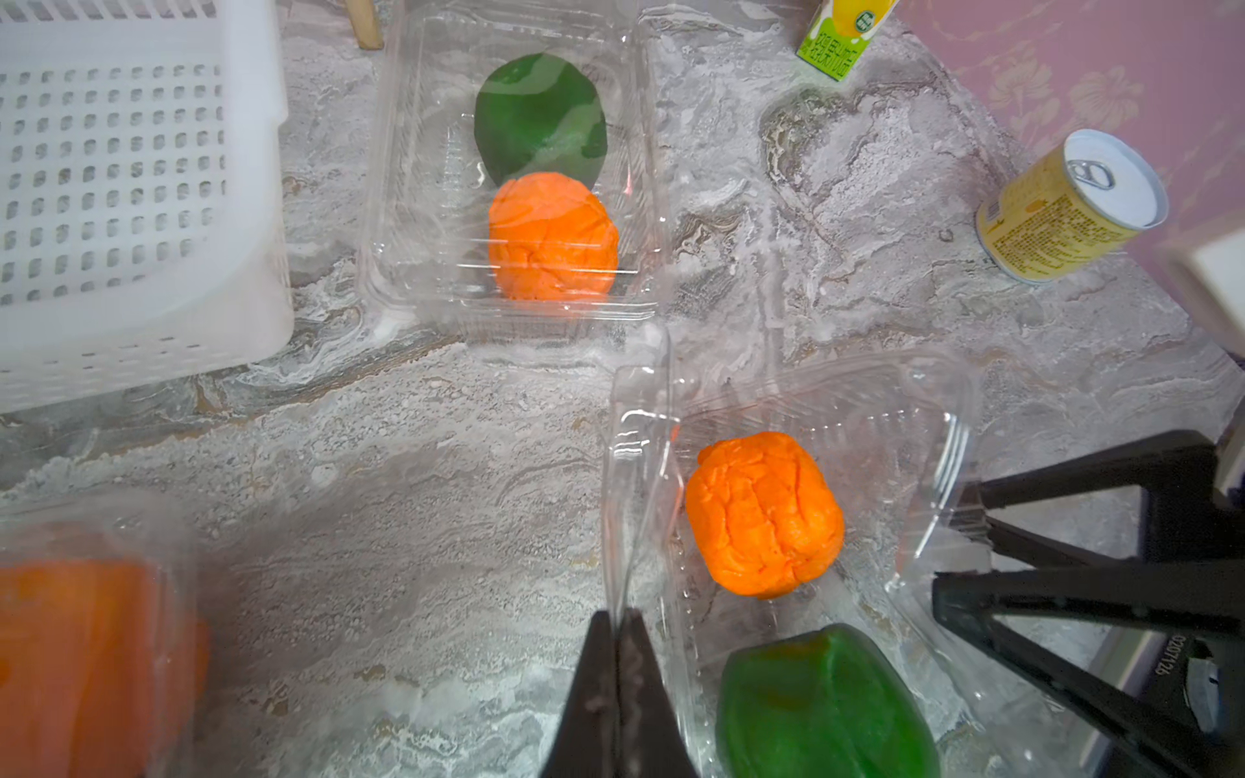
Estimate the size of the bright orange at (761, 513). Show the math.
True size: about 5.8 cm
Edge pixels: (697, 543), (825, 484)
Size in pixels = sqrt((825 - 697)^2 + (543 - 484)^2) = 141 px
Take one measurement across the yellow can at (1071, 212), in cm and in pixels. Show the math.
True size: about 7.2 cm
Edge pixels: (1041, 159), (1097, 257)
Size in pixels = sqrt((1097 - 1041)^2 + (257 - 159)^2) = 113 px
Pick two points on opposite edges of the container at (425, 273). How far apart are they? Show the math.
True size: about 17.5 cm
Edge pixels: (370, 161), (656, 184)
Size in pixels = sqrt((656 - 370)^2 + (184 - 161)^2) = 287 px
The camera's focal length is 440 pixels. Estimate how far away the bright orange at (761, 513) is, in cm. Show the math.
Distance = focal length * true size / size in pixels = 440 * 5.8 / 141 = 18.1 cm
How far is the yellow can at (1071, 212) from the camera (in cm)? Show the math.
Distance = focal length * true size / size in pixels = 440 * 7.2 / 113 = 28.0 cm
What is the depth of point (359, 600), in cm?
18.8
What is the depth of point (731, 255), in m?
0.284
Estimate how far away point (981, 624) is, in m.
0.141
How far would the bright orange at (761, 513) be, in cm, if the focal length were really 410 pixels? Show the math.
Distance = focal length * true size / size in pixels = 410 * 5.8 / 141 = 16.9 cm
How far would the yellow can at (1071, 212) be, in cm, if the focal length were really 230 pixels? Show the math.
Distance = focal length * true size / size in pixels = 230 * 7.2 / 113 = 14.7 cm
